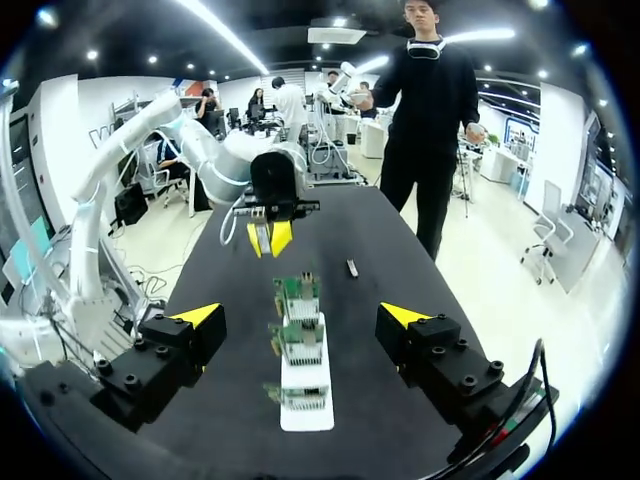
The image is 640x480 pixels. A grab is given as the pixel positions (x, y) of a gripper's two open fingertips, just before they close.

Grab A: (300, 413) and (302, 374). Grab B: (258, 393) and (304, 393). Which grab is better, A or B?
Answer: A

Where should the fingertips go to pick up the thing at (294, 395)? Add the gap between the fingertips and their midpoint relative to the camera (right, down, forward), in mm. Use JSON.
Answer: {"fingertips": [[298, 375], [300, 411]], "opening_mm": 45, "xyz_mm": [-10, 174, 182]}

